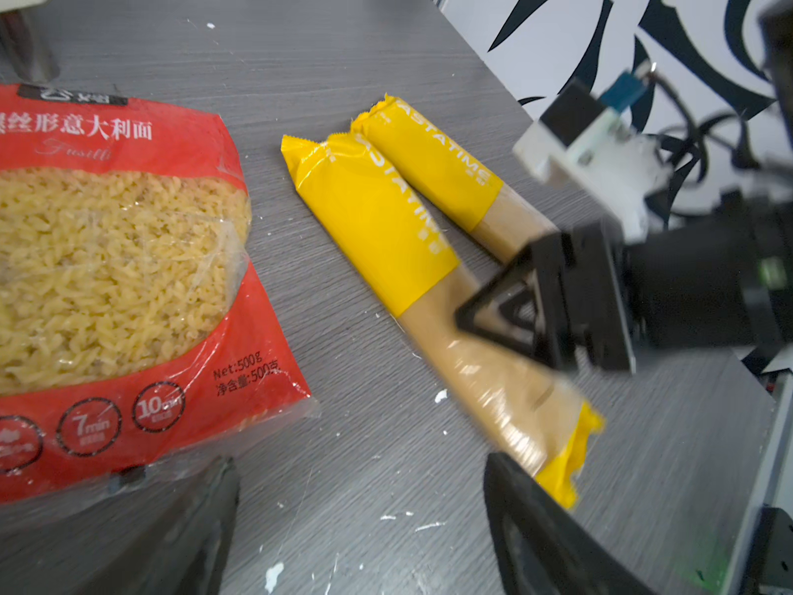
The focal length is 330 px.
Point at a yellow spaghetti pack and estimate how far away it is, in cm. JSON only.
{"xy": [527, 407], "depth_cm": 21.9}
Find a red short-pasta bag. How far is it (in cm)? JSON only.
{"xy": [77, 337], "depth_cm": 14.8}
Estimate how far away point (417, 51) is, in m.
0.462
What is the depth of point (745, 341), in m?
0.133
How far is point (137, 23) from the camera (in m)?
0.295
